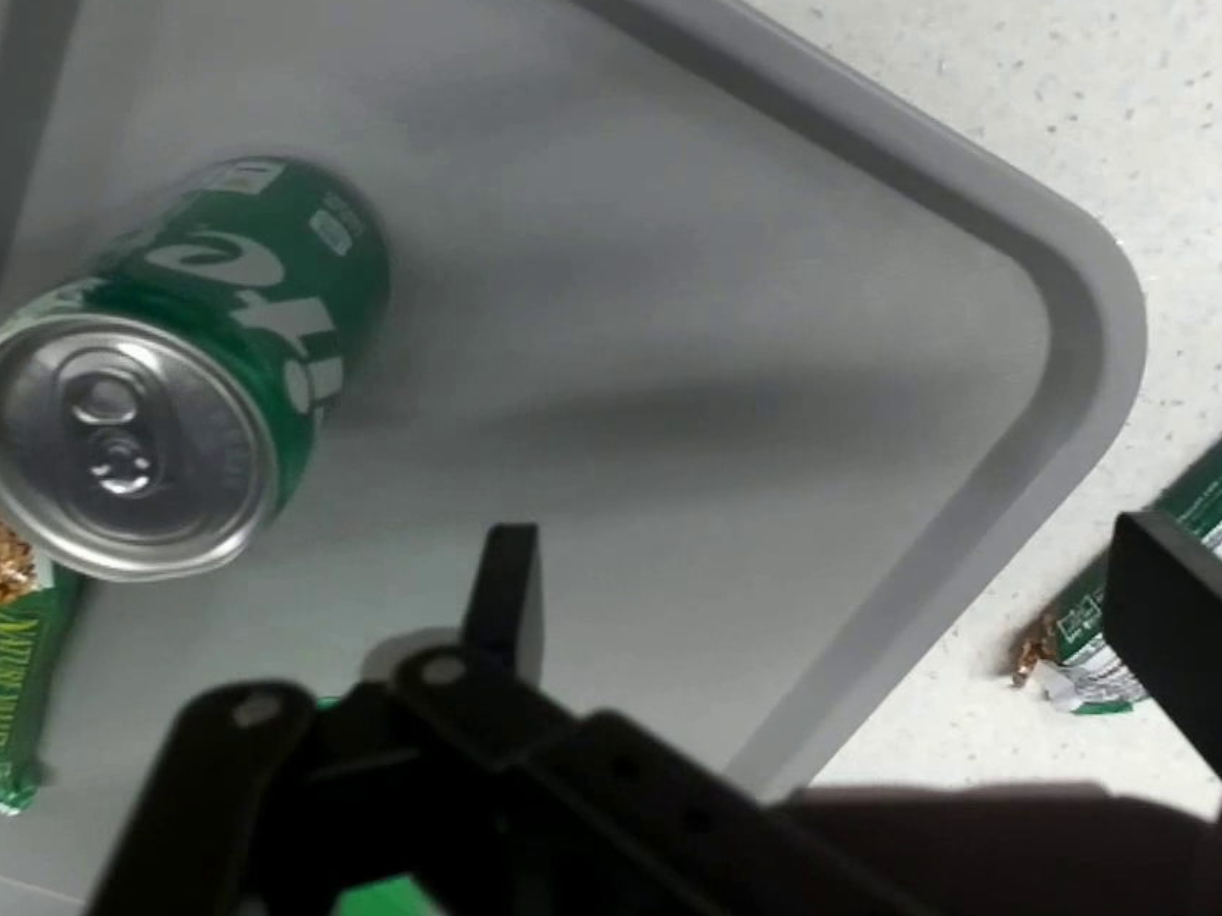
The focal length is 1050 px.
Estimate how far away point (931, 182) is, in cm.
25.9
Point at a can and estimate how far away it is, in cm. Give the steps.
Pixel: (146, 393)
Opposite edges: (103, 251), (287, 499)
Apparent span = √((287 − 103)² + (499 − 251)²) = 309 px
Physical span ≈ 5.6 cm
Distance from the camera = focal length × physical span / apparent span = 1050 × 5.6 / 309 = 19.0 cm
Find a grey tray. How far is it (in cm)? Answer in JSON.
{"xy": [762, 354], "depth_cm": 29.4}
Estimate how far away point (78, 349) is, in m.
0.17
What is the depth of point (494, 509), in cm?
31.8
